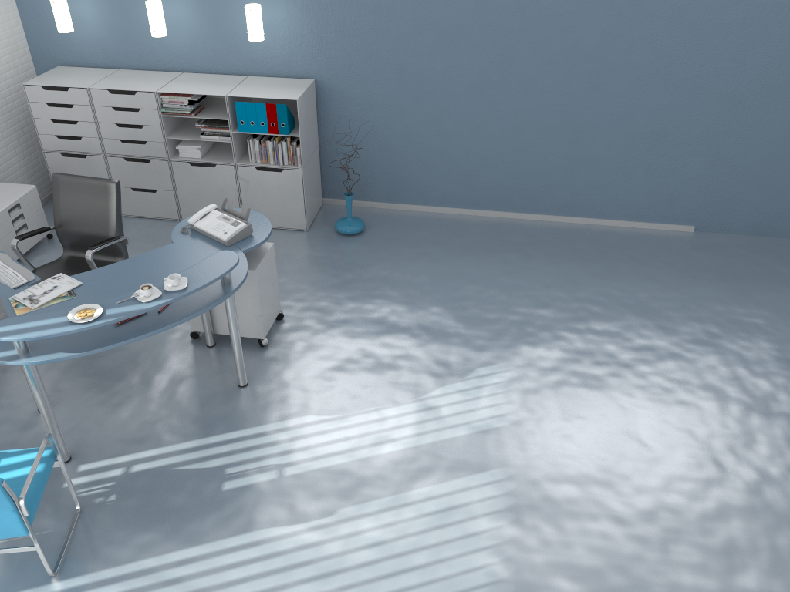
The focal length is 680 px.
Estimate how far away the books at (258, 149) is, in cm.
562.6
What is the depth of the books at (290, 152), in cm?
559.1
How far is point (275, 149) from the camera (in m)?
5.599
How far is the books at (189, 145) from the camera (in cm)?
576.5
